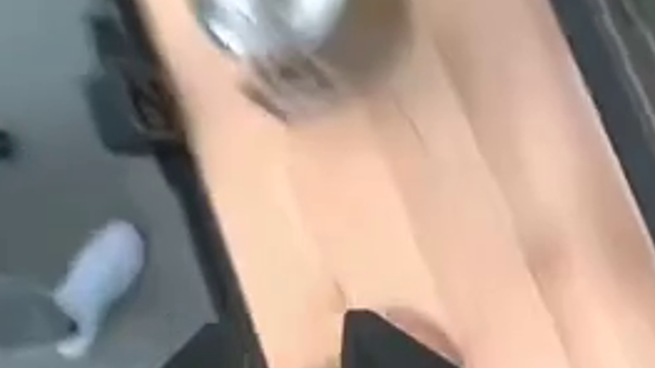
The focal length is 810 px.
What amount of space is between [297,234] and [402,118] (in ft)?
0.277

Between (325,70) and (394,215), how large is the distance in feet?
0.288

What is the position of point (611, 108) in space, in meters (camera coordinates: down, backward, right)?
(-0.023, -0.256, 0.084)

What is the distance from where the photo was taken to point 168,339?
142.7 cm

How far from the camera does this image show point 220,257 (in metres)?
0.461

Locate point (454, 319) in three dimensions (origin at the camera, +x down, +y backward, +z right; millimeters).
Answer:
(67, -408, 61)

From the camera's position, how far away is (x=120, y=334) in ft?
4.777

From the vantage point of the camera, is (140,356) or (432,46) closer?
(432,46)

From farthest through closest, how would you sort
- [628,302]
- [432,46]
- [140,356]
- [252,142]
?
[140,356], [252,142], [432,46], [628,302]

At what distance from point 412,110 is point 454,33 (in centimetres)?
4.3

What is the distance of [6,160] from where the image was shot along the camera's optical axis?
158.9 cm

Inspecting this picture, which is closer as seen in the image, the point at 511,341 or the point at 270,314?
the point at 511,341

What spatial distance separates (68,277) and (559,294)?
3.977 feet

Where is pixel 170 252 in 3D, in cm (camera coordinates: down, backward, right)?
(12.5, -144.2, -28.7)

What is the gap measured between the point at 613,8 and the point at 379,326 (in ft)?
0.613

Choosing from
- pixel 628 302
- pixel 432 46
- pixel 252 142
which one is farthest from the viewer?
pixel 252 142

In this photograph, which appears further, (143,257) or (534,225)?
(143,257)

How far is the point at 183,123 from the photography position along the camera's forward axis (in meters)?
0.471

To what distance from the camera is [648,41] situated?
0.252 metres

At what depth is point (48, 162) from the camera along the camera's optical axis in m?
1.548

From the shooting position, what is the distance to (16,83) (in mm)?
1586

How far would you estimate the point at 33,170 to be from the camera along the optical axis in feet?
5.123
